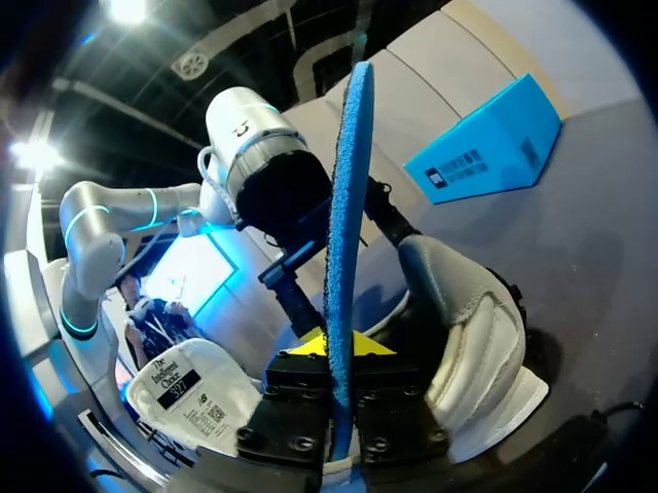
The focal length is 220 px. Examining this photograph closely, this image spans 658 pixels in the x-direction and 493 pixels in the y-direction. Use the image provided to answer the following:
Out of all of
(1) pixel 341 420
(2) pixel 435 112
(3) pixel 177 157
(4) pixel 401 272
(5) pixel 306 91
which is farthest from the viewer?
(5) pixel 306 91

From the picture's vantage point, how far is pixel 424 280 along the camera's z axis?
89mm

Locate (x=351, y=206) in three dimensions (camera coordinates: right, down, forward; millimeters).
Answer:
(3, -15, 70)

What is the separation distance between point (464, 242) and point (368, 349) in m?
0.274

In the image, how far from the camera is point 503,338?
7.1 cm

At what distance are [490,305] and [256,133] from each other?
0.744 ft

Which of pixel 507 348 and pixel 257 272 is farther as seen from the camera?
pixel 257 272

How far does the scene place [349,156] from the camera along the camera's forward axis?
0.068 metres

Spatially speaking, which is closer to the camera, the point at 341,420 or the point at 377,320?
the point at 341,420

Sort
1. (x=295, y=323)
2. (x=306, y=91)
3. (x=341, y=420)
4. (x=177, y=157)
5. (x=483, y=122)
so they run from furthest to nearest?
1. (x=306, y=91)
2. (x=177, y=157)
3. (x=483, y=122)
4. (x=295, y=323)
5. (x=341, y=420)

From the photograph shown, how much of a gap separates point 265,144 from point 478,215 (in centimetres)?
34.8

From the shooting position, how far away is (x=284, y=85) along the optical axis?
3.480m

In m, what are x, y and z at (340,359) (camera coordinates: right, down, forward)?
(-0.001, 0.041, 0.076)

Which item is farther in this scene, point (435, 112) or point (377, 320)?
point (435, 112)

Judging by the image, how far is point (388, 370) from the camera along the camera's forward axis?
0.238 ft

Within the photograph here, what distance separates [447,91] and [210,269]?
266.2cm

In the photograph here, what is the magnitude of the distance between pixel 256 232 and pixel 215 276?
1.825 feet

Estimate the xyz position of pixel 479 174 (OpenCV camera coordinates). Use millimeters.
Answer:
(255, -147, 328)

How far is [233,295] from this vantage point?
174.2cm

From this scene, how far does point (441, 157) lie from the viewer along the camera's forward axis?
392 millimetres

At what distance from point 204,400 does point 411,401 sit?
125mm

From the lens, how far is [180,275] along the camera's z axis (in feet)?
5.252

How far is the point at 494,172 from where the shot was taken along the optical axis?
11.41 inches
